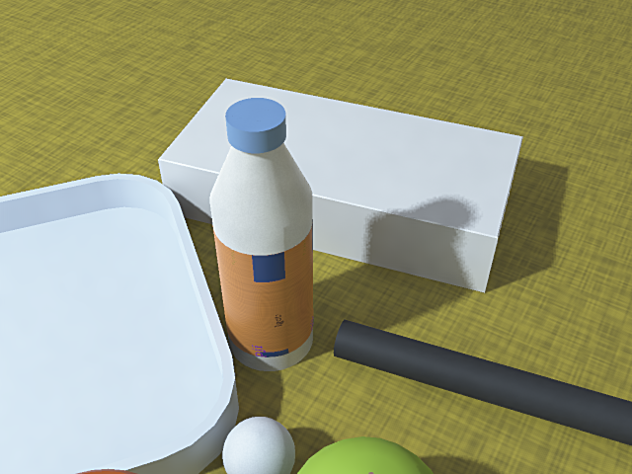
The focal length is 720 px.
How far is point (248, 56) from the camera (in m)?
0.74
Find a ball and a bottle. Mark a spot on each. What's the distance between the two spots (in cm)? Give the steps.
Ball: pixel (259, 447), depth ≈ 37.7 cm
Bottle: pixel (264, 240), depth ≈ 37.9 cm
Offset across the image ≈ 10.9 cm
Depth offset = 37.9 − 37.7 = 0.2 cm
Distance = √(offset across the image² + depth offset²) = √(10.9² + 0.2²) = 10.9 cm
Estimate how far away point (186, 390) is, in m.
0.45
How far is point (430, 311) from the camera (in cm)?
49.5
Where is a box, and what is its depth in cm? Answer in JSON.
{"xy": [369, 181], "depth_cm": 51.1}
